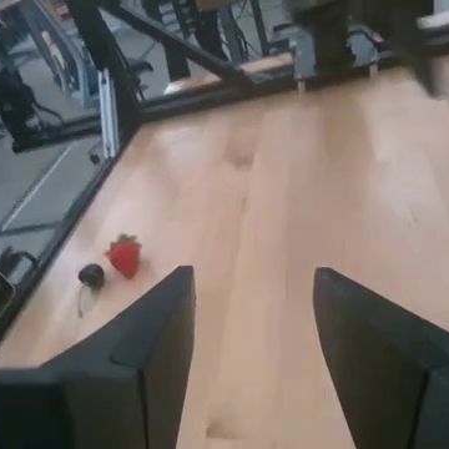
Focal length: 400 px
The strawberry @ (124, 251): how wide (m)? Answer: 0.035 metres
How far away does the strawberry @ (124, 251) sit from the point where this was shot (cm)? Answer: 40.8 centimetres
